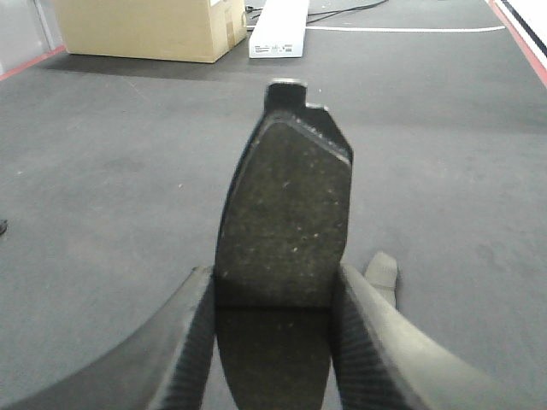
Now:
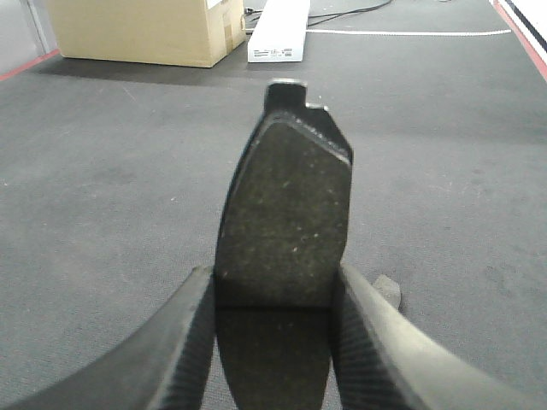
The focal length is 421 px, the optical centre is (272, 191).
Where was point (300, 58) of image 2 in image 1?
[300, 54]
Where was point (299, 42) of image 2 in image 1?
[299, 38]
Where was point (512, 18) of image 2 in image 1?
[506, 15]
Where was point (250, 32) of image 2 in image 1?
[251, 29]
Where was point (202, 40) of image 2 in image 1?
[205, 36]
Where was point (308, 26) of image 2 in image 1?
[307, 23]
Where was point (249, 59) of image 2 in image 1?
[251, 54]
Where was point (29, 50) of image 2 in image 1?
[35, 47]
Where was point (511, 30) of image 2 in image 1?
[505, 26]
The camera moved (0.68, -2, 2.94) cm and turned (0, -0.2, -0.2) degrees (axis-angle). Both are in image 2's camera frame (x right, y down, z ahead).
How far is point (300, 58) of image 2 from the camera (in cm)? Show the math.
In image 1: (300, 54)
Lens distortion: small
Corrected for the turn = (300, 54) rotated by (0, 0.2, 0.2) degrees = (302, 54)
Parallax in y = 54 − 58 = -4 px, too small to triangulate
Depth by eye ≈ 106.6 cm
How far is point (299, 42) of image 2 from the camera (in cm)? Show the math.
In image 1: (299, 38)
Lens distortion: small
Corrected for the turn = (299, 38) rotated by (0, 0.2, 0.2) degrees = (301, 38)
Parallax in y = 38 − 42 = -4 px, too small to triangulate
Depth by eye ≈ 105.8 cm
